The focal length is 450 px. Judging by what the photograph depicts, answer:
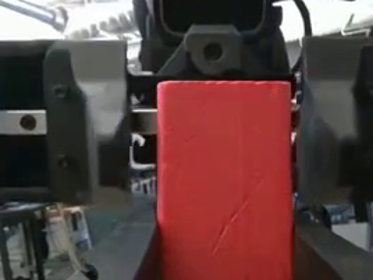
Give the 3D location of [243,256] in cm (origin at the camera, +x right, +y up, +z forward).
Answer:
(1.2, -2.4, 9.3)

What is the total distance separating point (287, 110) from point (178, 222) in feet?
0.108

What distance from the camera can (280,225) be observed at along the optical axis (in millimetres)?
94

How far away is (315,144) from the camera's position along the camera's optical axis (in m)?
0.141

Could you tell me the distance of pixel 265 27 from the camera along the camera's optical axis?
19.1 cm

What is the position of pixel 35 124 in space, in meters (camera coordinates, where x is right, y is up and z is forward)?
(-0.056, 0.006, 0.168)

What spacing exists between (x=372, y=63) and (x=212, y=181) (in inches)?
3.43

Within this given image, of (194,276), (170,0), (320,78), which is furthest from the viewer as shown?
(170,0)

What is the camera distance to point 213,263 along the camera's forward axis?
9.2 centimetres

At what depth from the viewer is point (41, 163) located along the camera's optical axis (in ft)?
0.583

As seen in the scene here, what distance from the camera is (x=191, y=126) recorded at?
9.7cm

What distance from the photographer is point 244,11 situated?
19.1cm

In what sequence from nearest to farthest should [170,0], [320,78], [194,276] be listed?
[194,276], [320,78], [170,0]

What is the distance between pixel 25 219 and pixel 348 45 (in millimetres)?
4273

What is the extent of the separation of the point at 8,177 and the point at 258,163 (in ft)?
0.381

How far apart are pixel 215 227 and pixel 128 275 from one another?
2.8cm

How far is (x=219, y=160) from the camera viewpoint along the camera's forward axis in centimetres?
9.6

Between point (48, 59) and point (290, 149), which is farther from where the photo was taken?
point (48, 59)

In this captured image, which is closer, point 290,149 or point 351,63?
point 290,149

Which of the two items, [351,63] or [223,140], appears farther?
[351,63]

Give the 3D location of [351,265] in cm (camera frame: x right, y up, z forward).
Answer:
(2.8, -2.1, 7.5)

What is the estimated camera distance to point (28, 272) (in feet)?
13.610
